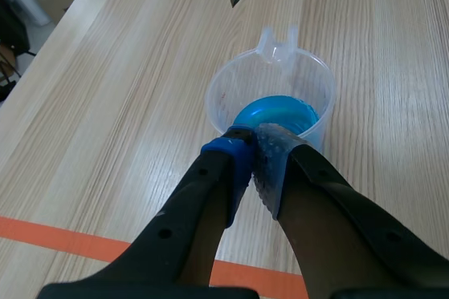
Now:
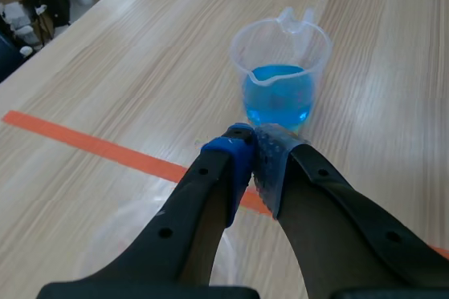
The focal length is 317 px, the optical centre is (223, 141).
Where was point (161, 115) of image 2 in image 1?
[143, 185]
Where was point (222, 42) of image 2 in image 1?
[194, 70]
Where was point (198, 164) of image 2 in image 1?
on the gripper
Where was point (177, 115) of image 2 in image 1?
[162, 182]
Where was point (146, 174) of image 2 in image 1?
hidden
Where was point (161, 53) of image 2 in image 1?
[127, 99]
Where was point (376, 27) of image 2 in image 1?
[369, 13]
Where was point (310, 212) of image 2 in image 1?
on the gripper
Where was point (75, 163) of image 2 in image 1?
[56, 272]
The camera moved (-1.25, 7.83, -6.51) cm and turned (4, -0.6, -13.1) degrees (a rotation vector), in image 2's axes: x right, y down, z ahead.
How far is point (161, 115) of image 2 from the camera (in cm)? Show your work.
Match in image 1: (143, 185)
Lens distortion: small
Corrected for the turn = (143, 185) rotated by (-4, 0.6, 13.1) degrees = (135, 188)
Parallax in y = 188 − 115 = 73 px
Pixels from centre = 188 − 141 = 47 px
Depth = (focal length × move down − pixels from centre × move ahead) ÷ parallax = (317 × 7.83 − 47 × (-6.51)) ÷ 73 = (2482.11 − (-305.97)) ÷ 73 = 2788.08 ÷ 73 = 38.2 cm
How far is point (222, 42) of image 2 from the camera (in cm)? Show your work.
Match in image 1: (194, 70)
Lens distortion: small
Corrected for the turn = (194, 70) rotated by (-4, 0.6, 13.1) degrees = (212, 89)
Parallax in y = 89 − 42 = 47 px
Pixels from centre = 89 − 141 = -52 px
Depth = (focal length × move down − pixels from centre × move ahead) ÷ parallax = (317 × 7.83 − (-52) × (-6.51)) ÷ 47 = (2482.11 − 338.52) ÷ 47 = 2143.59 ÷ 47 = 45.6 cm
